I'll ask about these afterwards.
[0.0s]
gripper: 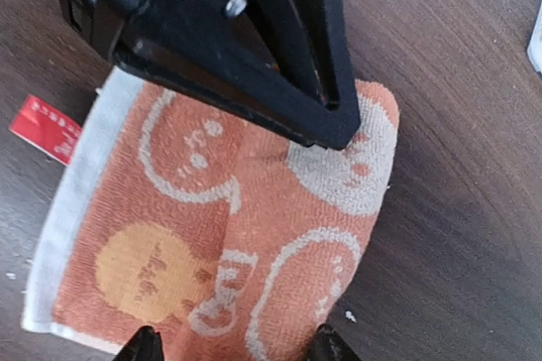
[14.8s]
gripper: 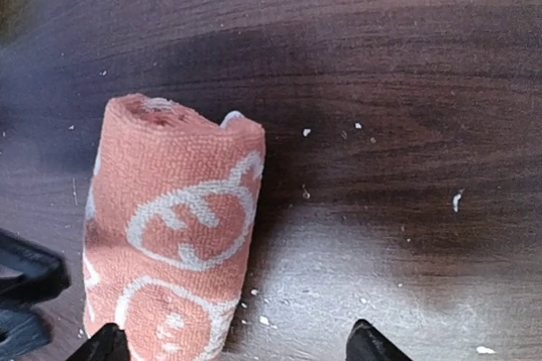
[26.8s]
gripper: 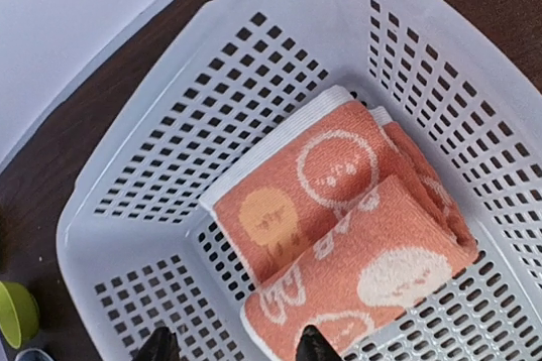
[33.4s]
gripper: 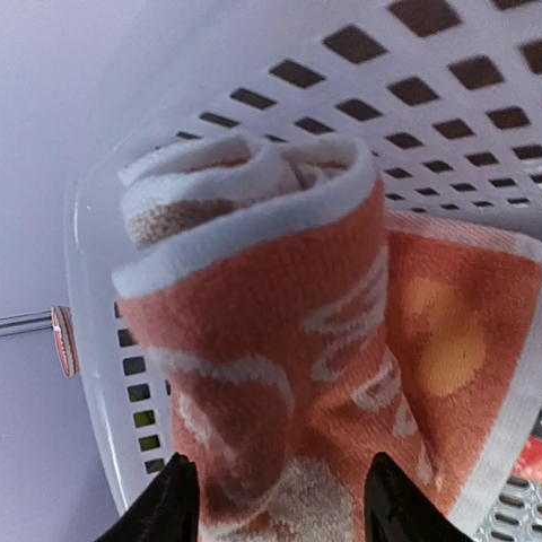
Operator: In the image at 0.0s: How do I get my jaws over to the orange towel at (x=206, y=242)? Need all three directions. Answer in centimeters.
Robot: 1.1 centimeters left, then 0.3 centimeters up, then 4.6 centimeters forward.
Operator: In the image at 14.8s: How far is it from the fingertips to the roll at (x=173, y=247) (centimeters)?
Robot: ~3.9 centimeters.
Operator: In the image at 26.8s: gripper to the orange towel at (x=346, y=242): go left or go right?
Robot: Right.
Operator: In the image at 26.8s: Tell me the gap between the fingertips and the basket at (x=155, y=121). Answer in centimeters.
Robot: ~12.2 centimeters.
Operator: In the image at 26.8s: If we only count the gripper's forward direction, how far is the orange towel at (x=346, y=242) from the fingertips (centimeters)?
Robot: ~7.4 centimeters.
